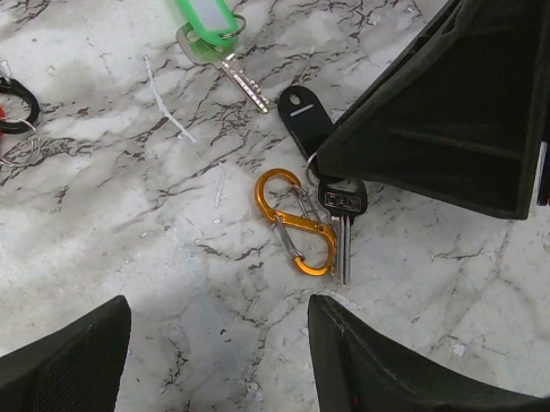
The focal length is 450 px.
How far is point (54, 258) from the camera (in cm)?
17.5
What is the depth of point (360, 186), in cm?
20.6
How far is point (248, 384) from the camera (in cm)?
18.6
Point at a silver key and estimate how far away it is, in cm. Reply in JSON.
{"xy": [197, 49], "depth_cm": 19.6}
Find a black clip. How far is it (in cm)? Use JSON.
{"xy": [3, 85], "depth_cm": 17.3}
